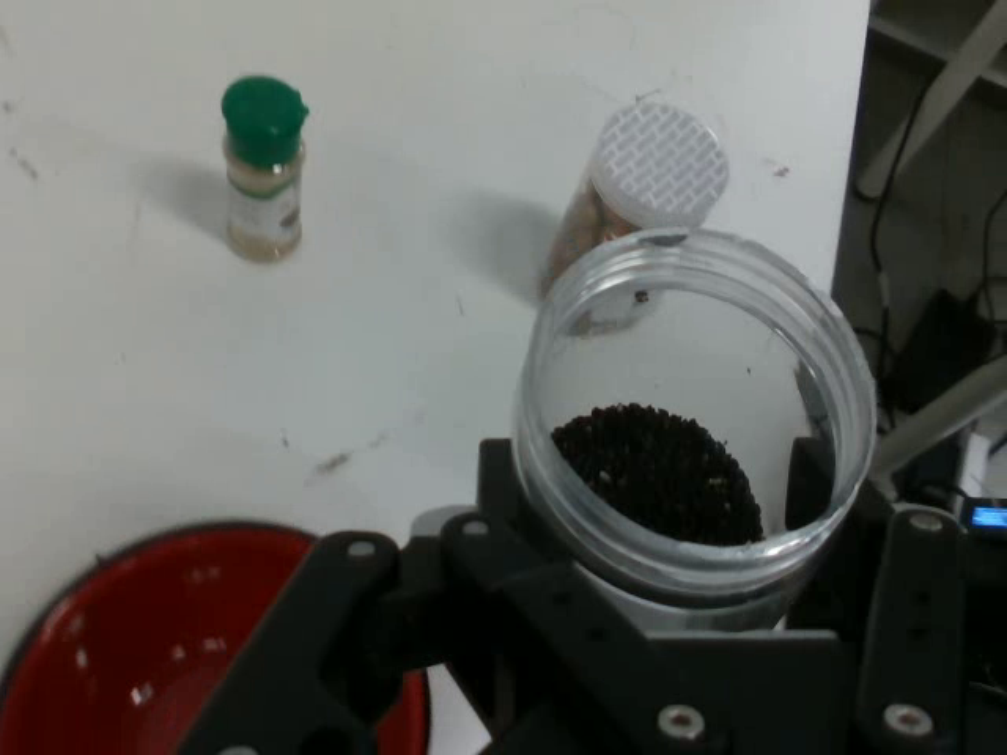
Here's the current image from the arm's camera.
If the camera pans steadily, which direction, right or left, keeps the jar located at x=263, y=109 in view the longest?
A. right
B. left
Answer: B
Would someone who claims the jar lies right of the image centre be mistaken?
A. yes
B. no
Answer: A
